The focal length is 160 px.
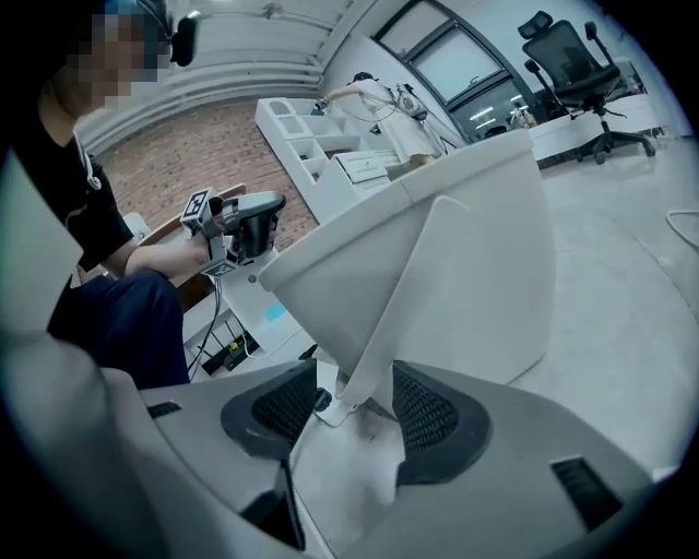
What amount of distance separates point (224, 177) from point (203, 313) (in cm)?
118.7

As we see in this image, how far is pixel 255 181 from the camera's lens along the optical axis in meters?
1.265

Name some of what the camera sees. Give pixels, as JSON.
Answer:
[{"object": "smooth white wall", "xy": [469, 252]}, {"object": "thin rib", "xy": [398, 309]}]

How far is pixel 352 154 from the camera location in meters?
1.001

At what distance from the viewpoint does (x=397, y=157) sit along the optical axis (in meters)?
1.321

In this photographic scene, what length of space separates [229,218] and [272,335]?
2.537 feet

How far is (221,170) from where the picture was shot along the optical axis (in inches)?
43.06

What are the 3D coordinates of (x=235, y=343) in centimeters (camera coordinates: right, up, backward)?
(-88.0, -48.3, -103.3)

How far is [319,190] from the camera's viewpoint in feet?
4.059

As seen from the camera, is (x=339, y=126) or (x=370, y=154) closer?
(x=370, y=154)

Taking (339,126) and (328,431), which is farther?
(339,126)

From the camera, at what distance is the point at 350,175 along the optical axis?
0.973m

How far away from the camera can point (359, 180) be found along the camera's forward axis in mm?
1008

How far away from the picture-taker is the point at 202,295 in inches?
41.11

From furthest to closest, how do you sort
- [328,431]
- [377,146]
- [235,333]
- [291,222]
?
[377,146] → [291,222] → [235,333] → [328,431]

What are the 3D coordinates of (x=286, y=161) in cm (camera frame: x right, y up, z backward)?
(-62.0, 110.6, -128.6)

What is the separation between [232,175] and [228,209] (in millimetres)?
1536

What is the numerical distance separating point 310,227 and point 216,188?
0.938 meters
